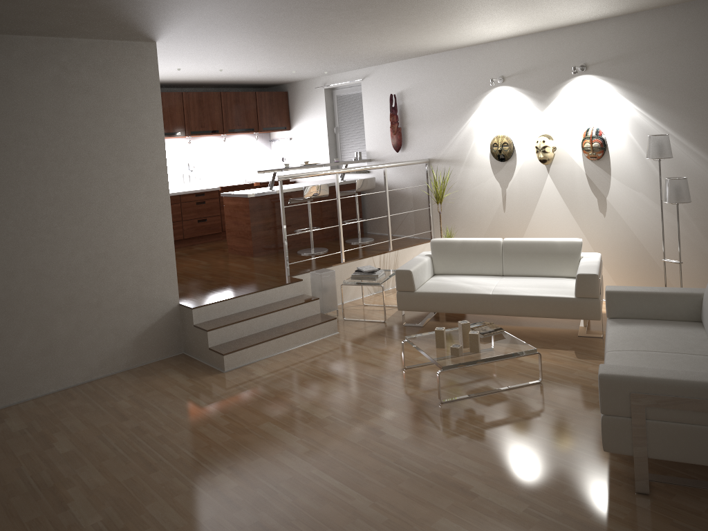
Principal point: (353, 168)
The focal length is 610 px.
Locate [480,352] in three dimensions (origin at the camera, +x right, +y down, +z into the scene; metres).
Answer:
(0.89, 1.30, 4.28)

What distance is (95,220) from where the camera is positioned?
16.4 ft

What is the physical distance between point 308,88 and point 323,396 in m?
5.94

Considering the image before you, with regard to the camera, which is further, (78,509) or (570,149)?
(570,149)

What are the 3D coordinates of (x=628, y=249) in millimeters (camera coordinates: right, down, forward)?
(2678, 792, 5899)

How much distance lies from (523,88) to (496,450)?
417 cm

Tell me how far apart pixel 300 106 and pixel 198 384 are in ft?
18.6

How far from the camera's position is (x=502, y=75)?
6806 mm

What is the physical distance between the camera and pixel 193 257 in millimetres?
7792

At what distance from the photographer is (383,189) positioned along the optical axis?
332 inches

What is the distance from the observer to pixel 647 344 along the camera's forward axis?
379cm

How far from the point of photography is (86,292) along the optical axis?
4951 millimetres

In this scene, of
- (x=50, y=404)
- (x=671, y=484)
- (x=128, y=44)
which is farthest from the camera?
(x=128, y=44)

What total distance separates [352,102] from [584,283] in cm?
482

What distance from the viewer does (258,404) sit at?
14.0 feet

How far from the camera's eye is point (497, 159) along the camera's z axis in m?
6.92

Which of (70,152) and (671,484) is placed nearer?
(671,484)

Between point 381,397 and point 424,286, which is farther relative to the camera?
point 424,286

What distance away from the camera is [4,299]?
15.0ft

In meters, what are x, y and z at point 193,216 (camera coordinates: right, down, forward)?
(-2.32, 0.70, 8.79)

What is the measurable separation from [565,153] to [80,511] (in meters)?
5.19

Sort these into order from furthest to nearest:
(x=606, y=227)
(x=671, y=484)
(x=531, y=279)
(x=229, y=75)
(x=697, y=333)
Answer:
(x=229, y=75)
(x=606, y=227)
(x=531, y=279)
(x=697, y=333)
(x=671, y=484)

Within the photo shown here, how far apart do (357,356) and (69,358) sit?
2321 mm
